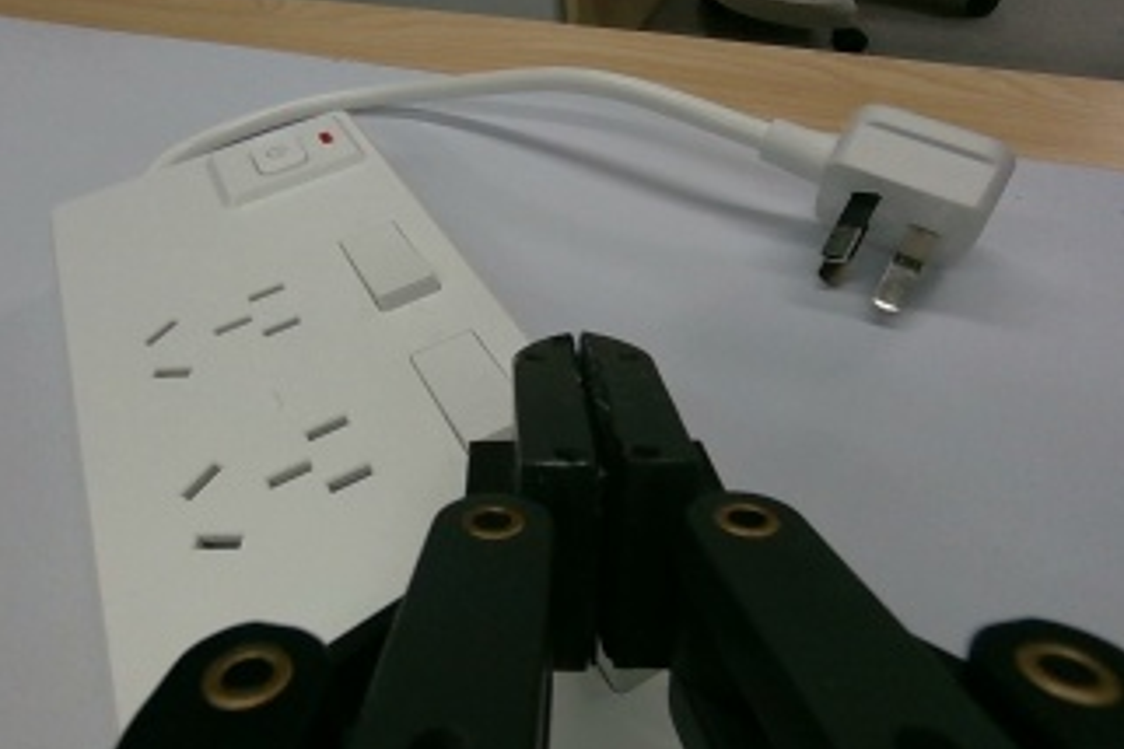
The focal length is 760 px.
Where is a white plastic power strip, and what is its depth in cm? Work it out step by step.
Position in the image: (295, 341)
Endpoints: (87, 463), (512, 322)
Apparent size = sqrt((512 - 87)**2 + (463 - 322)**2) = 448 px
Actual size ~ 8.4 cm
Distance = focal length * actual size / apparent size = 760 * 8.4 / 448 = 14.2 cm
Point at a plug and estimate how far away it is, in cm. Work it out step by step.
Position in the image: (912, 173)
Endpoints: (767, 144), (974, 240)
Apparent size = sqrt((974 - 767)**2 + (240 - 144)**2) = 228 px
Actual size ~ 5.1 cm
Distance = focal length * actual size / apparent size = 760 * 5.1 / 228 = 17.0 cm
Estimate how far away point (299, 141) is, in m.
0.208
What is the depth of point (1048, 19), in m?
1.584
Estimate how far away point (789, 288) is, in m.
0.187
